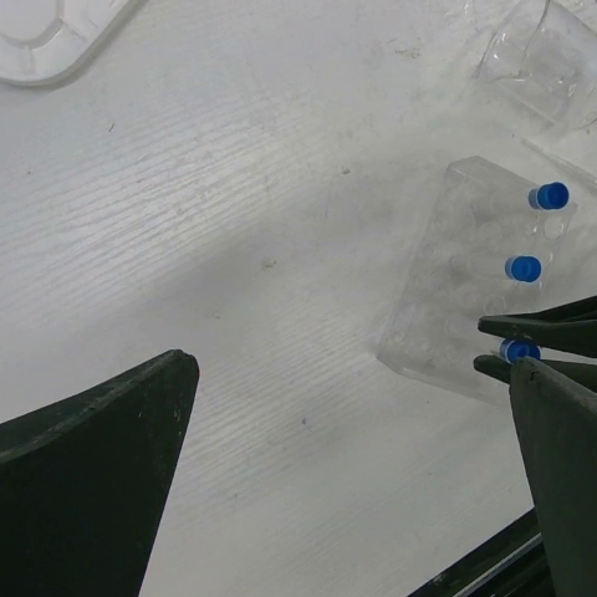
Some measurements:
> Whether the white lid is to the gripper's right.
No
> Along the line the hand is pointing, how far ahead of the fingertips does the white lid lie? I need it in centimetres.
18.3 centimetres from the fingertips.
